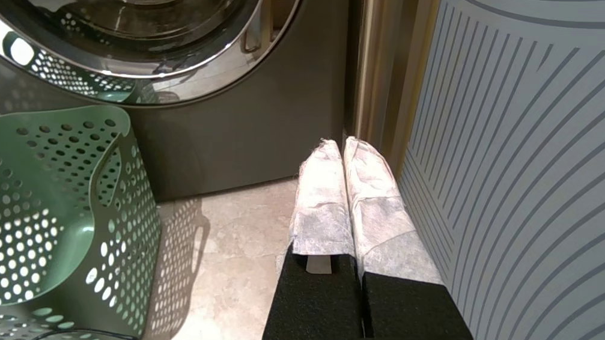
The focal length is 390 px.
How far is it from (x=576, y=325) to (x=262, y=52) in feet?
1.944

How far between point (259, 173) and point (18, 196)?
1.561 feet

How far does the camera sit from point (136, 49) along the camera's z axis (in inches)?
25.35

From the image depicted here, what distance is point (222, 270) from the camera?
81.6 cm

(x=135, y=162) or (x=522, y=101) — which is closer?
(x=522, y=101)

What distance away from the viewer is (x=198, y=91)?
0.701 meters

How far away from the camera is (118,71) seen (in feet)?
2.122

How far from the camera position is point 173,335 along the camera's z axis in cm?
73.1

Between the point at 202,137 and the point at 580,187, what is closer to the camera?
the point at 580,187

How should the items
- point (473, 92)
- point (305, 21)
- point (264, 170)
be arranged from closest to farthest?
point (473, 92), point (305, 21), point (264, 170)

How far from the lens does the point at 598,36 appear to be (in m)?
0.177

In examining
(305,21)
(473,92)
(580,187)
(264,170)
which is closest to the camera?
(580,187)

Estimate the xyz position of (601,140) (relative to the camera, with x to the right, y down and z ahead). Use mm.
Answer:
(147, -14, 185)

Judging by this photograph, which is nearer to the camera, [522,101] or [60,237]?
[522,101]

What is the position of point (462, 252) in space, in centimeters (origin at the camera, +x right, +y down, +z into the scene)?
(14.0, 7.2, 33.6)

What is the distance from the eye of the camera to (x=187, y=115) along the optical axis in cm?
74.7

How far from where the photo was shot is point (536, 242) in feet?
0.795

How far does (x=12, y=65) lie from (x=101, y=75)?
131 millimetres

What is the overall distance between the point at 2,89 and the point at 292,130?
0.519 meters

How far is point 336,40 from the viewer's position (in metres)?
0.718

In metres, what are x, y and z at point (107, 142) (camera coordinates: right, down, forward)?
(-0.377, -0.053, 0.757)

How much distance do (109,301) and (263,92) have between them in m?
0.442

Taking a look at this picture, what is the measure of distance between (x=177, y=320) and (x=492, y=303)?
622 millimetres
